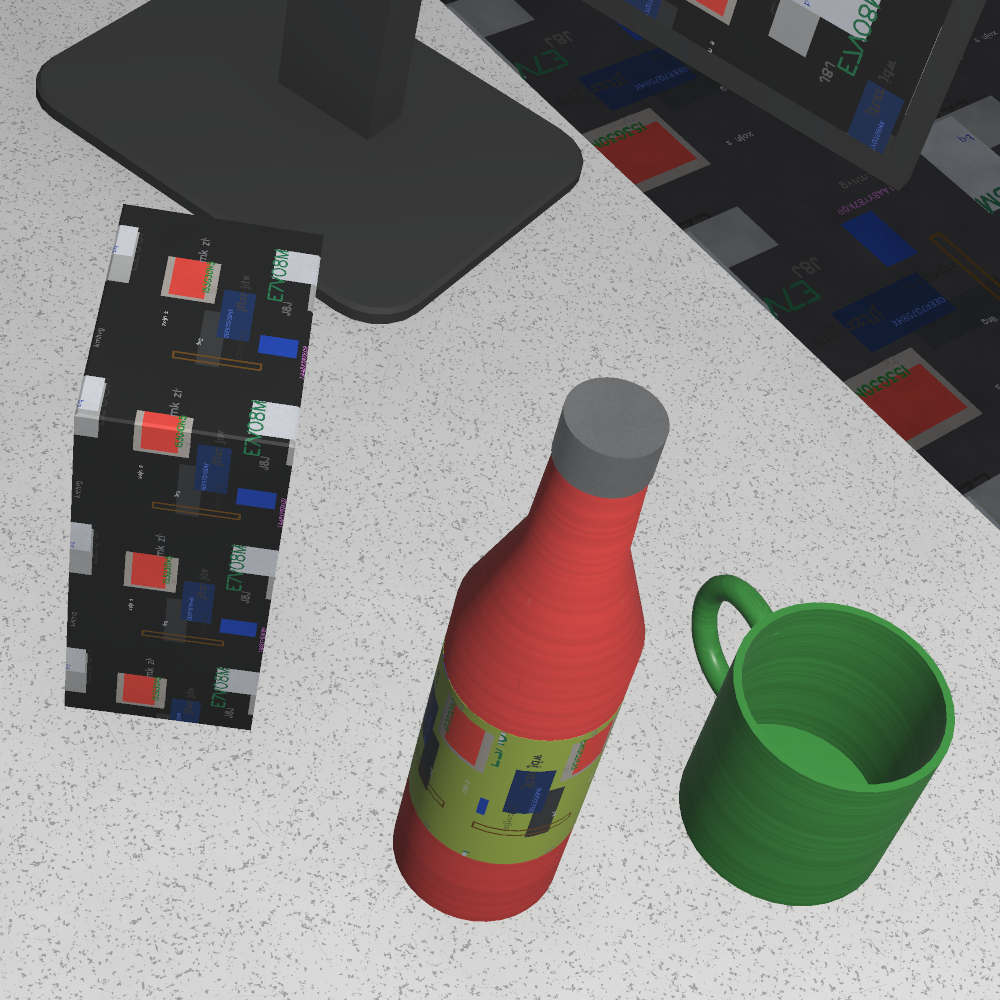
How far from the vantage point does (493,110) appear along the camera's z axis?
0.996 meters

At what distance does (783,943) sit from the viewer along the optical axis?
0.741 meters

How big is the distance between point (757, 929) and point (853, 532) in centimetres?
20.1

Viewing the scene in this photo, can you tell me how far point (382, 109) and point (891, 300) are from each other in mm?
1110

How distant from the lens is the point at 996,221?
209.0 cm

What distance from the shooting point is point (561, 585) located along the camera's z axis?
0.602 metres

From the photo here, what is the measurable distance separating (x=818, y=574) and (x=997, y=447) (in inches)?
42.34

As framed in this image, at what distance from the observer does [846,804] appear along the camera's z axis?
2.295ft

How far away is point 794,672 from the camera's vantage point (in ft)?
2.532

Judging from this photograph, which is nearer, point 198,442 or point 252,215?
point 198,442

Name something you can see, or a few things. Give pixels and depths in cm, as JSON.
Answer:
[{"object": "mug", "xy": [824, 719], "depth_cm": 79.0}, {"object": "box", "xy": [185, 464], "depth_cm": 64.7}]

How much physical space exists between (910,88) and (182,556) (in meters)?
0.314

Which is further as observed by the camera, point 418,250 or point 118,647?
point 418,250

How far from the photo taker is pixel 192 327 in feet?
2.178

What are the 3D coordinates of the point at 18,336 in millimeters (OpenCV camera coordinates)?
(-200, -68, 862)

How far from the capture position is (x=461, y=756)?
0.659 metres

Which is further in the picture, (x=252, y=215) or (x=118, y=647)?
(x=252, y=215)

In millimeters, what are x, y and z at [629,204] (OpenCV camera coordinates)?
(61, -140, 985)
